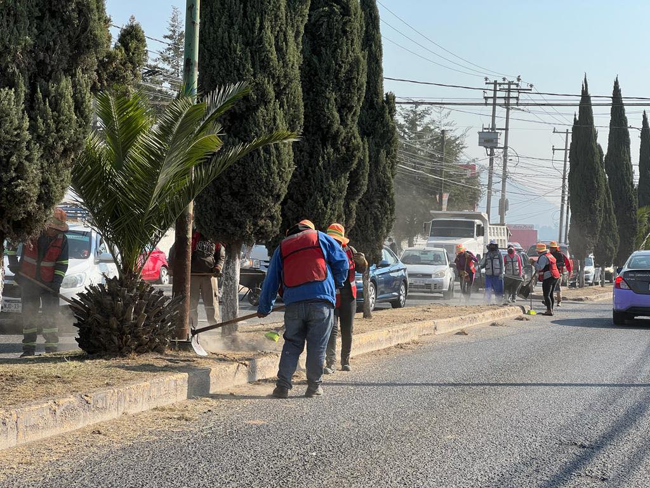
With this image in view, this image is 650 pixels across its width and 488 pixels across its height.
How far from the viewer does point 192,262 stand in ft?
39.2

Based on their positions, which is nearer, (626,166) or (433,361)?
(433,361)

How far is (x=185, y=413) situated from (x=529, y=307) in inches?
673

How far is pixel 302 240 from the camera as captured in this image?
7.92 meters

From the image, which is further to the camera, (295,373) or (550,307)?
(550,307)

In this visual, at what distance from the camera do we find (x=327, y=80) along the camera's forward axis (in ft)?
41.7

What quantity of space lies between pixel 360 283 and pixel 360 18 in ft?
20.3

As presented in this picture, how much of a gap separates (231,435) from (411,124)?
67216 mm

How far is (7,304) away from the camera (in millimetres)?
11836

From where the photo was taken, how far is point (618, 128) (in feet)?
142

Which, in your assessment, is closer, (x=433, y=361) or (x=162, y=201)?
(x=162, y=201)

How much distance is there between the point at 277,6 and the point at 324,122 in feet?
8.67

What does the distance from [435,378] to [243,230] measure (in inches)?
126

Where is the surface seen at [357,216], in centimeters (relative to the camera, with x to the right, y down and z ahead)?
(63, -52, 1523)

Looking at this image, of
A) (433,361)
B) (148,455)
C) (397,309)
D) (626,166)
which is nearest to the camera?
(148,455)

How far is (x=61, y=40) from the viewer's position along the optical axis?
703cm

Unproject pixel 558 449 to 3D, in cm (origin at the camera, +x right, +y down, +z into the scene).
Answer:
(176, 155, 596)

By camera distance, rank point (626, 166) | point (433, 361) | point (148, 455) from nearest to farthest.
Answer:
point (148, 455) < point (433, 361) < point (626, 166)

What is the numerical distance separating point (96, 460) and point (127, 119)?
4.03 m

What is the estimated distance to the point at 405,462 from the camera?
5.48 metres

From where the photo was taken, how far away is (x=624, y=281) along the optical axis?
17.0m

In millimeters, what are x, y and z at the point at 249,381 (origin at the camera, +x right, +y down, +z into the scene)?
(-842, 1526, 8758)

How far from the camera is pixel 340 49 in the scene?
42.2 ft
